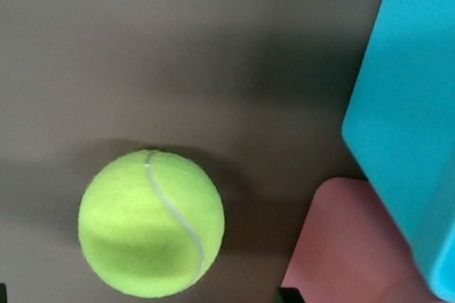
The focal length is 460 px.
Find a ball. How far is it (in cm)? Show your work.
Location: (152, 210)
Edges: (151, 150), (151, 297)
Span in the image = 297 - 150 = 147 px
Physical span ≈ 6.5 cm
Distance = focal length · physical span / span in the image = 460 · 6.5 / 147 = 20.3 cm
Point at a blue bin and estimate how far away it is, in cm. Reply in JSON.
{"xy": [445, 129], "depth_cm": 14.3}
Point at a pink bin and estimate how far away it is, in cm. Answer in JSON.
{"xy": [363, 288], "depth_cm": 17.5}
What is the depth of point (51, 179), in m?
0.230
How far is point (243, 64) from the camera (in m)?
0.211
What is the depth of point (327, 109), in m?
0.223
